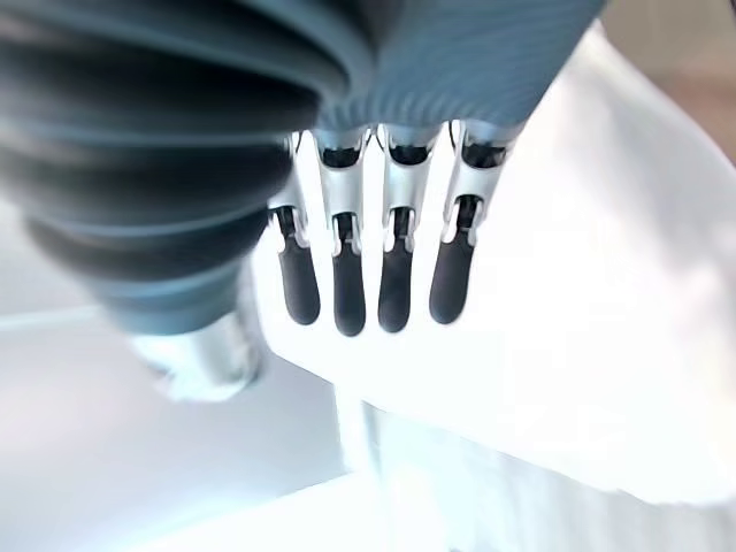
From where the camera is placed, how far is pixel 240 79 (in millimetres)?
51

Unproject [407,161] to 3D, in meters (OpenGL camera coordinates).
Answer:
(0.017, 0.040, -0.109)

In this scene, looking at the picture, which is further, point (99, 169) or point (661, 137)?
point (661, 137)

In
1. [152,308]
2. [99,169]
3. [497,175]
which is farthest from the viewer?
[497,175]

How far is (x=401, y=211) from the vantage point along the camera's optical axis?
4.97 inches

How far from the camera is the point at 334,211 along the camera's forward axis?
0.122 metres

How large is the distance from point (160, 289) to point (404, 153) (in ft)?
0.247

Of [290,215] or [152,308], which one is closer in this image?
[152,308]

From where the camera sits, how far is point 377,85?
0.228 ft

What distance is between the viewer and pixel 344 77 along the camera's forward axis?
0.061 m

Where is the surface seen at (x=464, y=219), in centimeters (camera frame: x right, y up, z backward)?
(3.8, 2.5, -12.2)

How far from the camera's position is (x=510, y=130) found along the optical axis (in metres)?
0.092

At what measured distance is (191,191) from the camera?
56mm

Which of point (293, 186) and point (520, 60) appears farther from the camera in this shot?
point (293, 186)

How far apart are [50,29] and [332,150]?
0.226ft

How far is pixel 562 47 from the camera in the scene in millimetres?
67

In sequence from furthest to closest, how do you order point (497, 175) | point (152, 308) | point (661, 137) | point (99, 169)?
point (661, 137) → point (497, 175) → point (152, 308) → point (99, 169)

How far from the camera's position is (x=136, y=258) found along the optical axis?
0.064 metres

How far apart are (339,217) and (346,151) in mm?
26

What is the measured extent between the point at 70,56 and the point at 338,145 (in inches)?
2.53

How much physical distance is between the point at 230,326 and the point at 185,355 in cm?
1.4

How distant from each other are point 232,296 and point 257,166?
3.3 centimetres

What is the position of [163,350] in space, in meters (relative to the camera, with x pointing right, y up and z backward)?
(-0.047, -0.014, -0.091)
